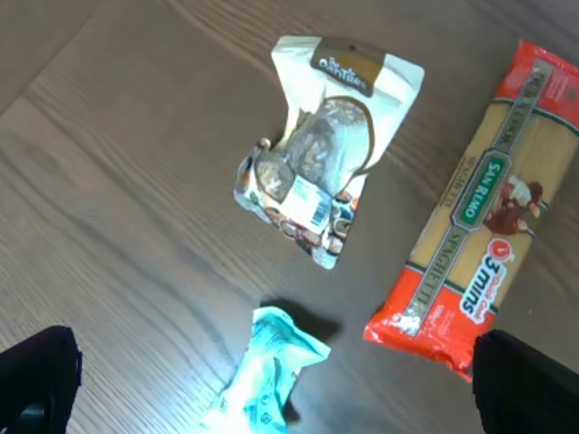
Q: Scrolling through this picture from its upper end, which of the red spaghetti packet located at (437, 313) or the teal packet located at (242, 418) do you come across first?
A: the red spaghetti packet
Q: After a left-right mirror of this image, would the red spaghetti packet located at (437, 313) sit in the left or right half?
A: left
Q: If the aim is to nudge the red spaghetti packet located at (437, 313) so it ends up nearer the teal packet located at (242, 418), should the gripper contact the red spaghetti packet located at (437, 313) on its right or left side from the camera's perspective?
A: right
